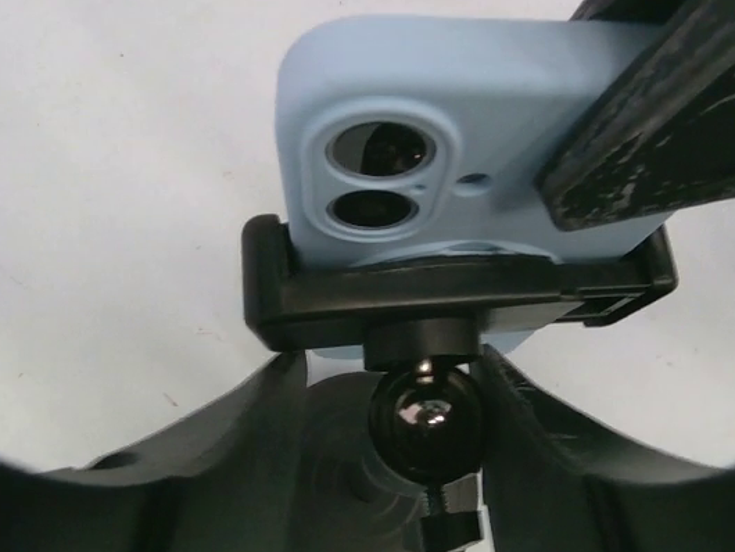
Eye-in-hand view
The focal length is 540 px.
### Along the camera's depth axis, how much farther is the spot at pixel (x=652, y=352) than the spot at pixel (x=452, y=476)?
19.3 centimetres

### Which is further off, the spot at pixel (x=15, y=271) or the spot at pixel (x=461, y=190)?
the spot at pixel (x=15, y=271)

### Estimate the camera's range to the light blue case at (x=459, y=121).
7.7 centimetres

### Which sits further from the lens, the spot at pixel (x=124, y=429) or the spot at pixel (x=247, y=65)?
the spot at pixel (x=247, y=65)

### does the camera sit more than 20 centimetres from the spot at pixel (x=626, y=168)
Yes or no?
no

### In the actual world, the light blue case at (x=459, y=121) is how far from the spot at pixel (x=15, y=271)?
33.1 centimetres

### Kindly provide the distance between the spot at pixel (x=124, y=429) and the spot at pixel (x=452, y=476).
22.5 centimetres

